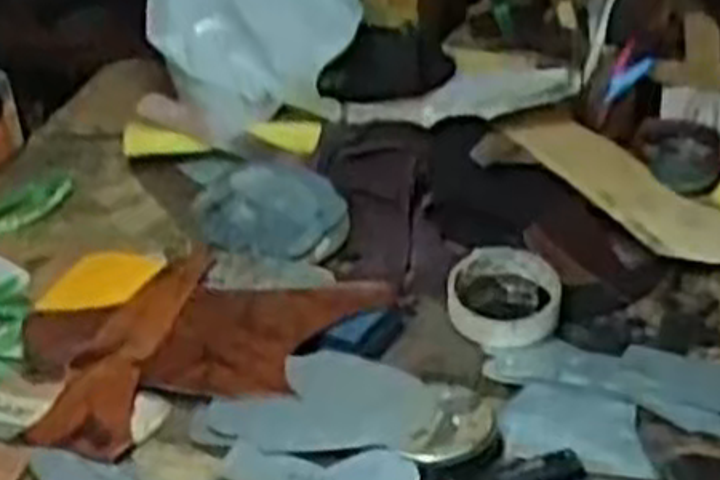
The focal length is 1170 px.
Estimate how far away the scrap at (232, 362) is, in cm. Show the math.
Endpoints: (24, 437), (400, 293)
True size ~ 30.2 cm
Size in the image = sqrt((400 - 24)**2 + (437 - 293)**2) = 403 px
Distance = focal length * true size / size in the image = 1170 * 30.2 / 403 = 87.7 cm
